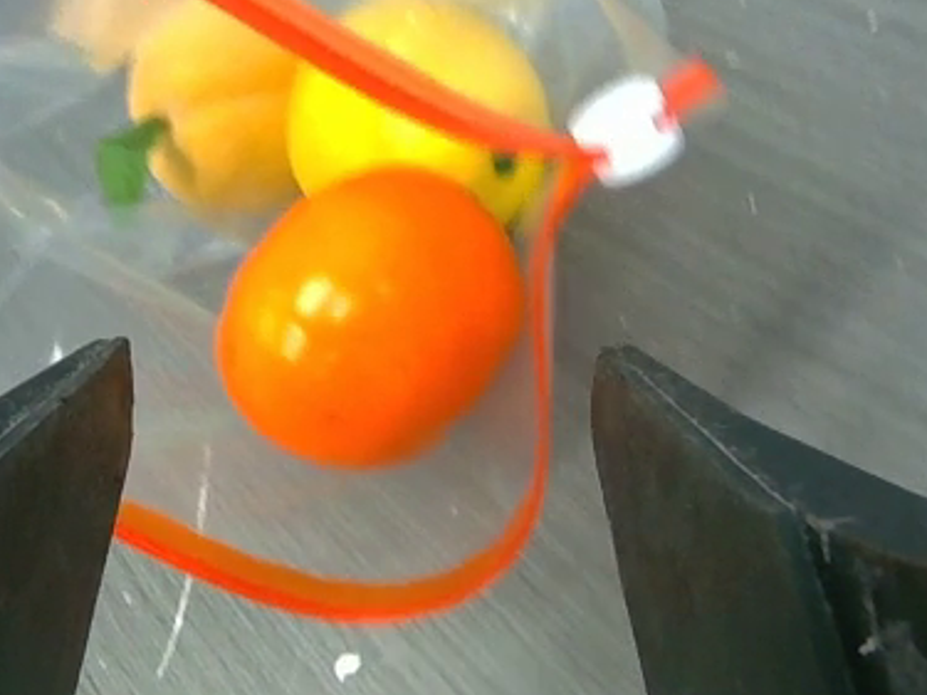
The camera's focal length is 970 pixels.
How far ahead along the tool axis is the yellow fruit @ (475, 70) from the TCP in millimeters?
The yellow fruit @ (475, 70) is 139 mm ahead.
How far ahead along the tool axis is the orange fruit @ (372, 317) from the TCP in millimeters?
The orange fruit @ (372, 317) is 43 mm ahead.
Tell me which way, left or right, the TCP should go for the yellow fruit @ (475, 70).
Looks like right.
aim check on the orange fruit @ (372, 317), tolerance 20 mm
Reply YES or NO.
NO.
